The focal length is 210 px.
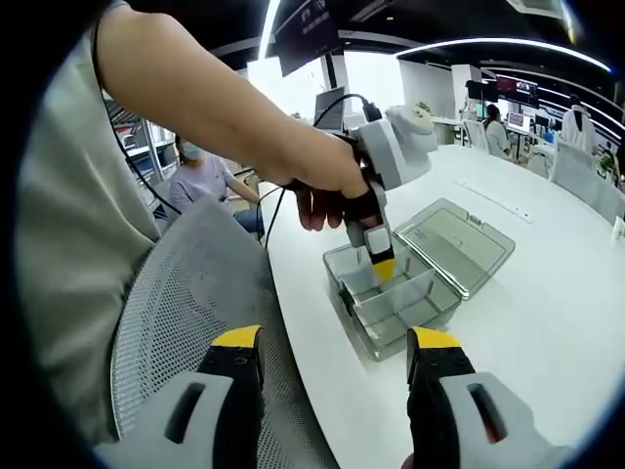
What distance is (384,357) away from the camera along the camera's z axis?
196mm

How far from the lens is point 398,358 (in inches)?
7.58

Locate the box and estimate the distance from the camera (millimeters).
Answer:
(410, 308), 244 millimeters

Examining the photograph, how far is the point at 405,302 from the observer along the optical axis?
24.0 centimetres

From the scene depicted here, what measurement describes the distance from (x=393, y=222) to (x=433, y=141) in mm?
274

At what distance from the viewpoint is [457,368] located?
0.06 m

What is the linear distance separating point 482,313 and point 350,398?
0.661 ft

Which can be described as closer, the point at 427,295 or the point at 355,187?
the point at 355,187

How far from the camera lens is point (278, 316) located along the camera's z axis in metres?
0.28

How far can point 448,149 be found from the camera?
92.2cm

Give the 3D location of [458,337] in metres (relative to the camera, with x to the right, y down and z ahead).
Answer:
(0.158, 0.122, 0.192)

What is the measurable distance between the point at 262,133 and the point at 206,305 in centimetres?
19.3

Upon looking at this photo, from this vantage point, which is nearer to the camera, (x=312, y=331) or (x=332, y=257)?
(x=312, y=331)

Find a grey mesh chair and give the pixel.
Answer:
(187, 312)

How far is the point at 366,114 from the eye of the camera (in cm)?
17.7

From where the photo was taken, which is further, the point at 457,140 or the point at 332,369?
the point at 457,140

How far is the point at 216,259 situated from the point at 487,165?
103.4 centimetres

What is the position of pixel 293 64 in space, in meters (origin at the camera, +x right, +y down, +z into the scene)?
(-0.185, -0.913, 0.794)

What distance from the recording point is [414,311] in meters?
0.24
